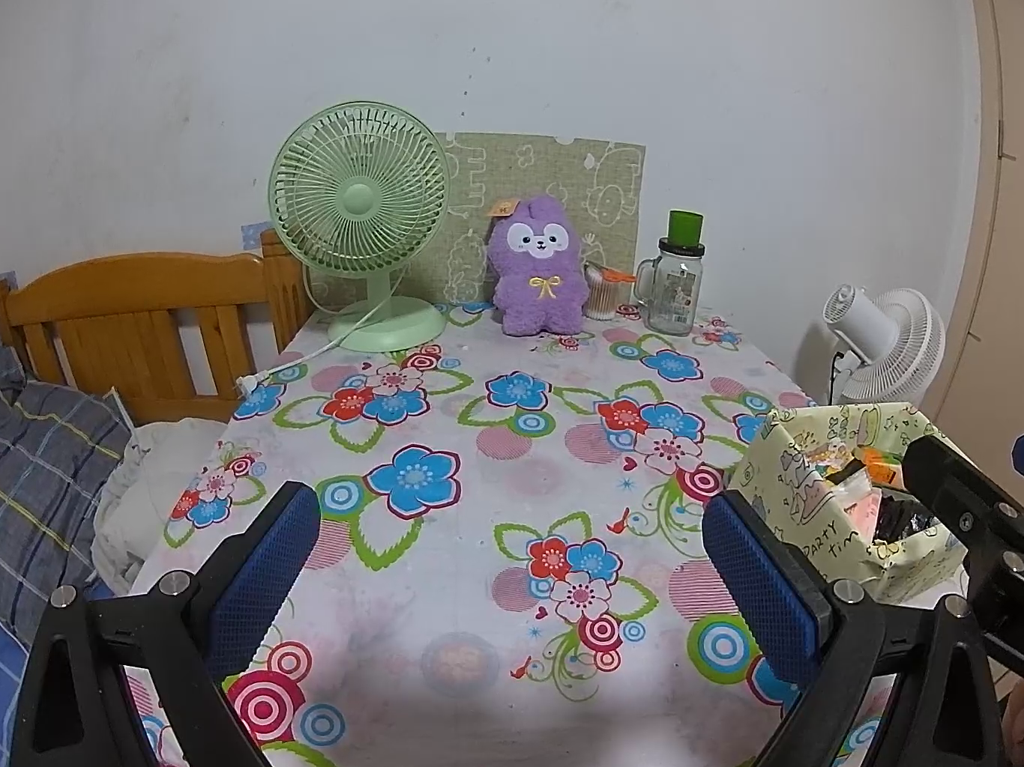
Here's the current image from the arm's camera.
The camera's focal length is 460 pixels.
**Would a person carrying the green lid over to the green desk fan have to move it toward the right or the left side of the photo? Return JSON.**
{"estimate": "left"}

**Camera-relative depth: does the green desk fan move closer or farther to get to the small cup? Return JSON.**
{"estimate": "farther"}

**To put the purple plush toy where the green desk fan is, should it go right or left in the photo? Return JSON.**
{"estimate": "left"}

**Is the width of the purple plush toy smaller than 6.8 cm? Return JSON.**
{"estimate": false}

**From the camera's view, does the green desk fan sit to the right or to the left of the small cup? Return JSON.**
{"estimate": "left"}

